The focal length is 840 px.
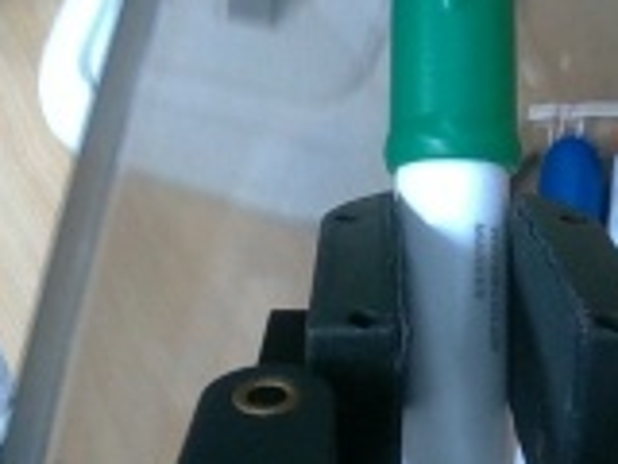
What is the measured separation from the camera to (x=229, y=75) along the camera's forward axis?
0.943 ft

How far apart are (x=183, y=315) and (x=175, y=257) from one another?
2.0 cm

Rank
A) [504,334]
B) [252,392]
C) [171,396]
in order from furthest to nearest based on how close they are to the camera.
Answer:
[171,396] → [504,334] → [252,392]

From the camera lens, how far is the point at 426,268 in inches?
3.76

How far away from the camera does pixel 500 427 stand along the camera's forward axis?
0.094 meters

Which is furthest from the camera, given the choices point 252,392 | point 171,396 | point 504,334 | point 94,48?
point 94,48

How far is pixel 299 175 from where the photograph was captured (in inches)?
10.33

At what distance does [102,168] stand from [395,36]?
5.3 cm

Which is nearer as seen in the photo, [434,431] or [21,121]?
[434,431]

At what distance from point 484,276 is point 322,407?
32 mm

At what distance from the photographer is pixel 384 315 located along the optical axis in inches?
3.11

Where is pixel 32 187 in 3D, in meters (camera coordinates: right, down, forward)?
(-0.103, -0.017, 0.324)

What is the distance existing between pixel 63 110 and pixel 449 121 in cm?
24.6

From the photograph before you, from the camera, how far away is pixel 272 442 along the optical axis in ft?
0.221

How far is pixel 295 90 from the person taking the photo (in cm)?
27.3

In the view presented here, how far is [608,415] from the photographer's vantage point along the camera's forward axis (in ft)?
0.242

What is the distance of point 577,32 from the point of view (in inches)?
9.49

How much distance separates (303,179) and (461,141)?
16.6 centimetres

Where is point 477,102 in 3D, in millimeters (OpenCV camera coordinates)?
(20, -15, 97)

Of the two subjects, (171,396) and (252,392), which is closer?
(252,392)

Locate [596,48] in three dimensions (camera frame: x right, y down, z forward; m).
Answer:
(0.083, -0.053, 0.237)

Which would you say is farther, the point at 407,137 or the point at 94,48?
the point at 94,48

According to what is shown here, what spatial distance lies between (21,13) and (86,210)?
0.256 m
